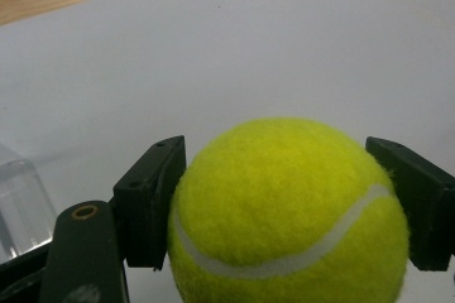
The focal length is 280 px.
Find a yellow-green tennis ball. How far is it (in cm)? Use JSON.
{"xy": [288, 231], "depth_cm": 6.0}
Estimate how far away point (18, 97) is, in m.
0.202
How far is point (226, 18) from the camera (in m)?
0.265
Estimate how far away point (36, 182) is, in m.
0.187
